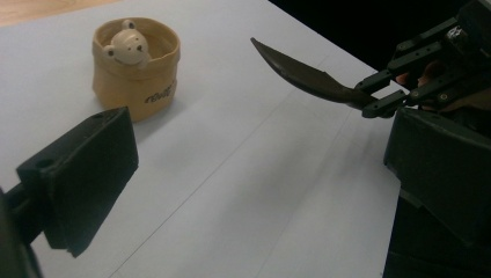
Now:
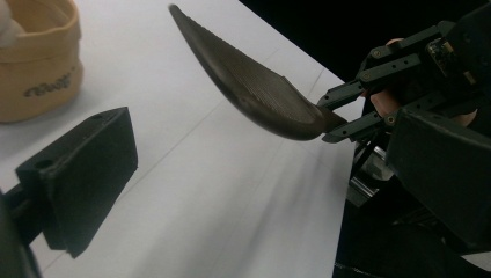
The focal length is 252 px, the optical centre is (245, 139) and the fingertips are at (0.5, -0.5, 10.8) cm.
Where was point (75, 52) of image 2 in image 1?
[175, 70]
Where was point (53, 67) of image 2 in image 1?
[163, 81]
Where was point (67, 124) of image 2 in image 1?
[166, 123]
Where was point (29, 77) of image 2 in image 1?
[150, 88]
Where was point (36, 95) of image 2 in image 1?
[151, 102]
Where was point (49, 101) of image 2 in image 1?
[157, 106]
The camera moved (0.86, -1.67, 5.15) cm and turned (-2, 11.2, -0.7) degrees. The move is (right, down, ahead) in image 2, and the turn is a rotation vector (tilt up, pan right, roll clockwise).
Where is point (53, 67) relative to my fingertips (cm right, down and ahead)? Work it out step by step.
Match in image 1: (163, 81)
Lens distortion: small
With the camera's turn undone = (163, 81) rotated by (2, -11.2, 0.7) degrees = (104, 65)
Disparity in x = 104 - 53 = 51 px
Pixels from centre = 104 - 245 = -141 px
Depth = (focal length * move right - pixels from centre * move ahead) / disparity = (252 * 0.86 - (-141) * 5.15) / 51 = (216.72 - (-726.15)) / 51 = 942.87 / 51 = 18.5 cm
Right of the camera = (x - centre x) * depth / focal length = (53 - 245) * 18.5 / 252 = -14.1 cm
Down from the camera = (y - centre y) * depth / focal length = (67 - 139) * 18.5 / 252 = -5.3 cm
From the fingertips = (right, down, depth) - fingertips = (-14.1, -5.3, 18.5) - (0.5, -0.5, 10.8) = (-14.6, -4.8, 7.7) cm
Between the fingers? no
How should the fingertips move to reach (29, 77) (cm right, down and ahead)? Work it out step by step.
Match in image 1: (150, 88)
Lens distortion: small
With the camera's turn undone = (150, 88) rotated by (2, -11.2, 0.7) degrees = (88, 71)
Disparity in x = 88 - 29 = 59 px
Pixels from centre = 88 - 245 = -157 px
Depth = (focal length * move right - pixels from centre * move ahead) / disparity = (252 * 0.86 - (-157) * 5.15) / 59 = (216.72 - (-808.55)) / 59 = 1025.27 / 59 = 17.4 cm
Right of the camera: about -15.1 cm
Down from the camera: about -4.4 cm
From the fingertips = (right, down, depth) - fingertips = (-15.1, -4.4, 17.4) - (0.5, -0.5, 10.8) = (-15.6, -3.9, 6.6) cm
Between the fingers? no
